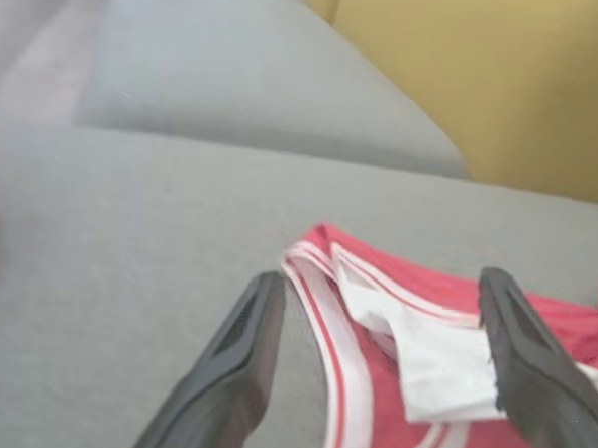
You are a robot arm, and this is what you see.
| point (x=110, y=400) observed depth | 214 mm |
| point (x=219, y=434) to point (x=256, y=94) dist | 641 mm |
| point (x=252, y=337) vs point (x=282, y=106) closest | point (x=252, y=337) |
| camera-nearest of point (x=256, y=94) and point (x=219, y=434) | point (x=219, y=434) |
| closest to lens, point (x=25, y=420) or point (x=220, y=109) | point (x=25, y=420) |
